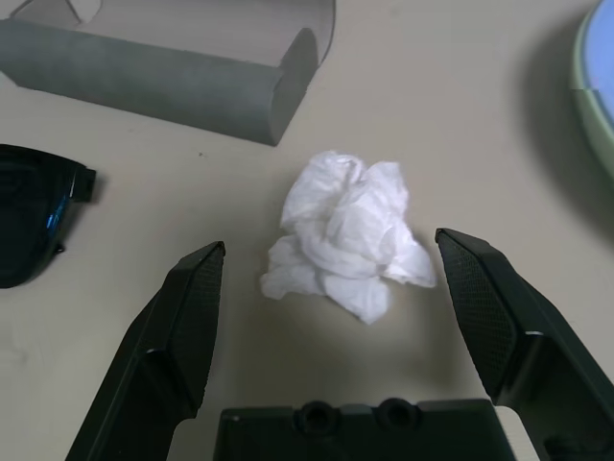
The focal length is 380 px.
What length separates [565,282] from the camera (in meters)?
0.131

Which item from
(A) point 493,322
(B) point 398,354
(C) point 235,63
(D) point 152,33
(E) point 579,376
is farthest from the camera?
(D) point 152,33

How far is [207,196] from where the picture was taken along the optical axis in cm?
15.5

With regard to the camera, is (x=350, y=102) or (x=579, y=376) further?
(x=350, y=102)

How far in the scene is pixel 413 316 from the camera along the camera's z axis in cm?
12.9

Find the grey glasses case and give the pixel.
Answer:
(172, 68)

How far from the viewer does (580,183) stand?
15.0 centimetres

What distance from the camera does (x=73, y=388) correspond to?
0.401 feet

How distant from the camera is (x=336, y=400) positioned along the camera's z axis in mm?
117

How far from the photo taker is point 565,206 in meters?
0.146

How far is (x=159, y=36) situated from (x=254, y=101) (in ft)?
0.318

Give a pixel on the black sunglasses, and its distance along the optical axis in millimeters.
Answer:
(34, 210), 145 millimeters

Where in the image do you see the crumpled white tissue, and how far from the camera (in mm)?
[343, 235], 117 mm

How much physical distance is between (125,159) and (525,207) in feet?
0.554

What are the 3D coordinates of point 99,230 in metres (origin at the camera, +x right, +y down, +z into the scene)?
(-0.081, 0.000, 0.150)

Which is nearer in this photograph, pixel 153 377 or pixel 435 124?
pixel 153 377

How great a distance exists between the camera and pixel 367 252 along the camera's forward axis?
0.117 meters

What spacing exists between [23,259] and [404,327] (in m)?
0.143

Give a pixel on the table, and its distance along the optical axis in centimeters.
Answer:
(460, 115), 17.0 centimeters

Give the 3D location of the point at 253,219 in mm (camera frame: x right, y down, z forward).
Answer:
(-19, -4, 149)

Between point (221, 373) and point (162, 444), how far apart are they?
0.134 ft
